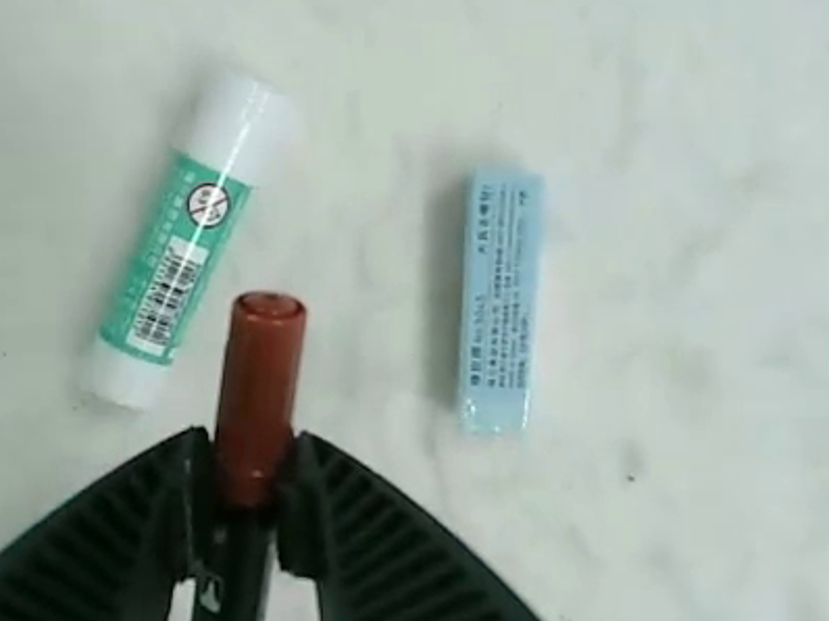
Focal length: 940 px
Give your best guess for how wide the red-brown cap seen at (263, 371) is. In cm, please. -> I'd put it at 1.1 cm.
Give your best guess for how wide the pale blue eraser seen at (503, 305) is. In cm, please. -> I'd put it at 1.6 cm.
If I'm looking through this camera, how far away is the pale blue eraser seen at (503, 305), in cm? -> Roughly 20.9 cm.
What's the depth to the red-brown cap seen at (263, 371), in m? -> The depth is 0.129 m.
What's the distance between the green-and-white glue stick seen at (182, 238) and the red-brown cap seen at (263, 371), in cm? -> I'd say 8.6 cm.
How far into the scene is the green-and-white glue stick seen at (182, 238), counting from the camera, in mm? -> I'd estimate 209 mm.
